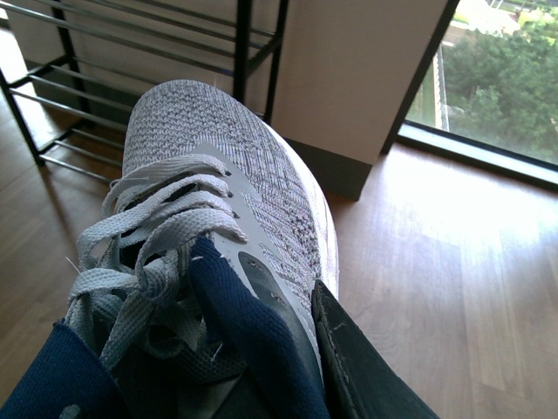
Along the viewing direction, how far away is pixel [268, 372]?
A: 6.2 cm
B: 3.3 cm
A
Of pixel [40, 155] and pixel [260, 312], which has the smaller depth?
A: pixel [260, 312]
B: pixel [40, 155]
A
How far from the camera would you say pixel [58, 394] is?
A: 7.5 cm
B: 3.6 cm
A
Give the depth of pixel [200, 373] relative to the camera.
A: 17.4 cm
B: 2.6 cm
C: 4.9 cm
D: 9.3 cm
D
